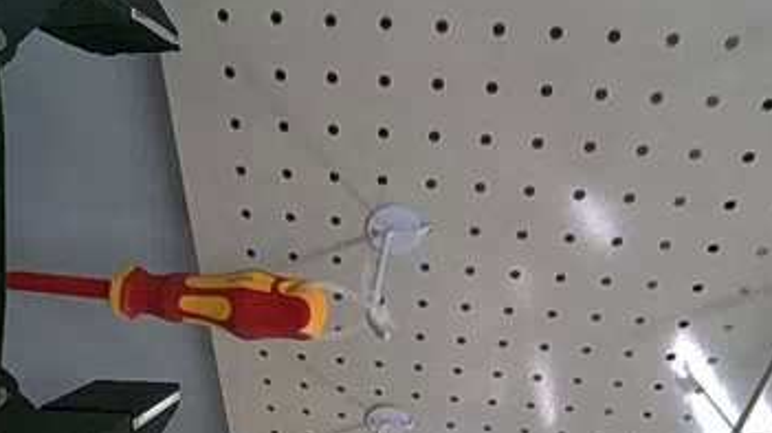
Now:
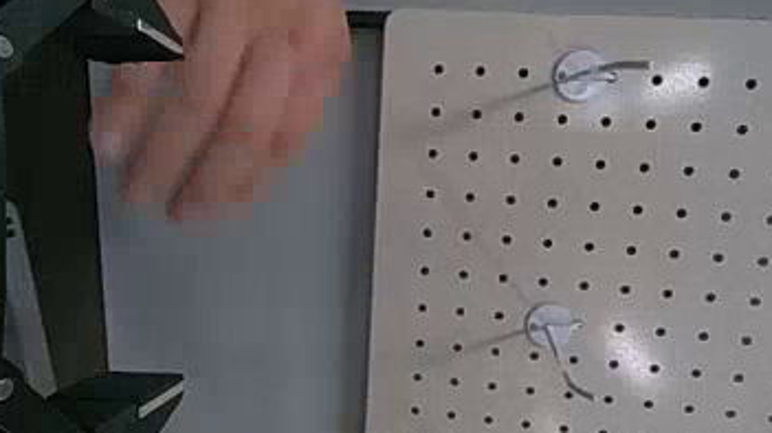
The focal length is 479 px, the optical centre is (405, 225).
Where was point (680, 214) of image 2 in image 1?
[545, 92]
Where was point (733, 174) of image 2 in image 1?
[611, 38]
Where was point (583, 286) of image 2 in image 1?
[431, 184]
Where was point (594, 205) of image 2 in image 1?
[437, 82]
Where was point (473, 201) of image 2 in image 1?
[285, 80]
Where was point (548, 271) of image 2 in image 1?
[387, 167]
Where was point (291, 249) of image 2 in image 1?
[94, 145]
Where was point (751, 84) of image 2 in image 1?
out of view
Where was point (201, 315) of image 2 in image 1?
[13, 225]
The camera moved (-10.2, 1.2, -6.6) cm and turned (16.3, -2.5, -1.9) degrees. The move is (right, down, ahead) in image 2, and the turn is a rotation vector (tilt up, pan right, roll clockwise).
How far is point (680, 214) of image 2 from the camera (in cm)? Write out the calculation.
Same point in image 1: (545, 92)
Lens distortion: small
Without the rotation = (545, 92) rotated by (-16.3, 2.5, 1.9) degrees = (565, 236)
Disparity in x = 565 - 680 = -115 px
Pixels from centre = 565 - 405 = 160 px
Depth = (focal length * move right - pixels from centre * move ahead) / disparity = (479 * (-10.2) - 160 * (-6.6)) / (-115) = (-4885.8 - (-1056)) / (-115) = -3829.8 / (-115) = 33.3 cm
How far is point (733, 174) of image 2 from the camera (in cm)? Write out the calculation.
Same point in image 1: (611, 38)
Lens distortion: small
Without the rotation = (611, 38) rotated by (-16.3, 2.5, 1.9) degrees = (626, 188)
Disparity in x = 626 - 733 = -107 px
Pixels from centre = 626 - 405 = 221 px
Depth = (focal length * move right - pixels from centre * move ahead) / disparity = (479 * (-10.2) - 221 * (-6.6)) / (-107) = (-4885.8 - (-1458.6)) / (-107) = -3427.2 / (-107) = 32.0 cm
